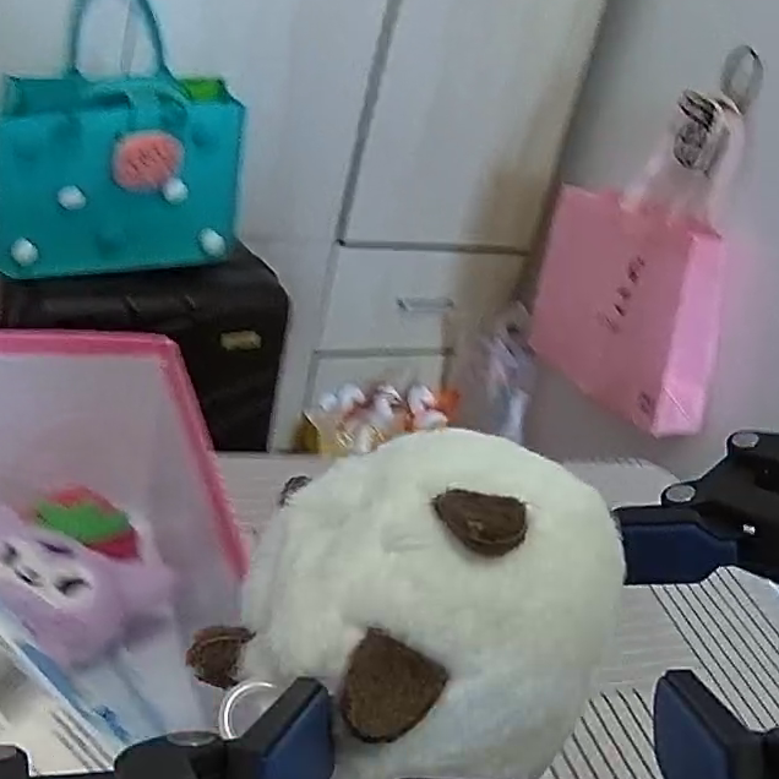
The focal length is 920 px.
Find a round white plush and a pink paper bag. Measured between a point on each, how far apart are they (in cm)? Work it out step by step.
Round white plush: at (359, 553), depth: about 15.9 cm
Pink paper bag: at (631, 277), depth: about 117.7 cm
Gap across the image: about 34.8 cm
Depth gap = 117.7 - 15.9 = 101.8 cm
Total distance = sqrt(gap across the image^2 + depth gap^2) = sqrt(34.8^2 + 101.8^2) = 107.6 cm
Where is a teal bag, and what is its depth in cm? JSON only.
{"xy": [107, 176], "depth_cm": 90.9}
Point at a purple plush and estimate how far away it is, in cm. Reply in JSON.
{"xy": [80, 603], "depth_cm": 34.5}
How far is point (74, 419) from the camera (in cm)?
41.7
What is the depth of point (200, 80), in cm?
103.0
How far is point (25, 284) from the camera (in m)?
0.937
